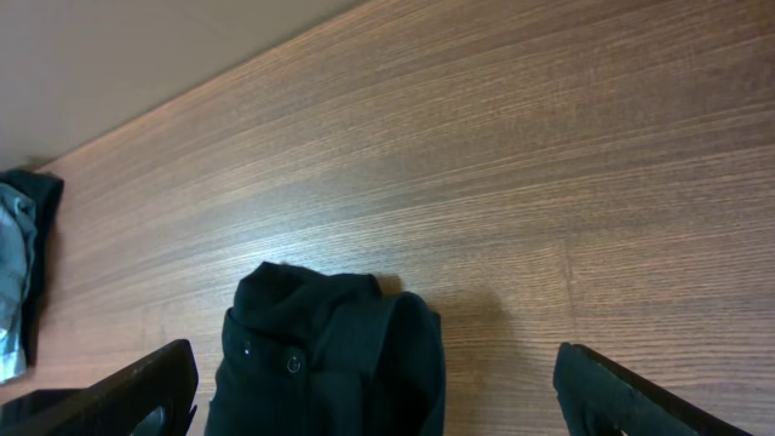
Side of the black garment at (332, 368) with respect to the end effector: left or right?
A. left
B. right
A
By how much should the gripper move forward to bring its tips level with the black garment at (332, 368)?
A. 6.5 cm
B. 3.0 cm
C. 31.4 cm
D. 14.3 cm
D
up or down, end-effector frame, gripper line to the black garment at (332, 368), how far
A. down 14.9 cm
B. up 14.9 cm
A
